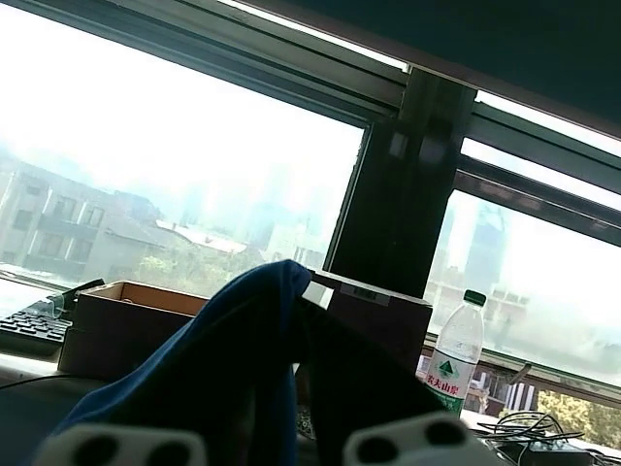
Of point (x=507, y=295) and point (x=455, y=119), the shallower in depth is point (x=455, y=119).
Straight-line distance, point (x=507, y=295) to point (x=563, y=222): 22 centimeters.
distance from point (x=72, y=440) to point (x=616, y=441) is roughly 155 centimeters
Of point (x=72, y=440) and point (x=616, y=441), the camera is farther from point (x=616, y=441).
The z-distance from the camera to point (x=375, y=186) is 86 centimeters.
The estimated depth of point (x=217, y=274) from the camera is 93 centimeters.
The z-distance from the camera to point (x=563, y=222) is 104 centimeters.
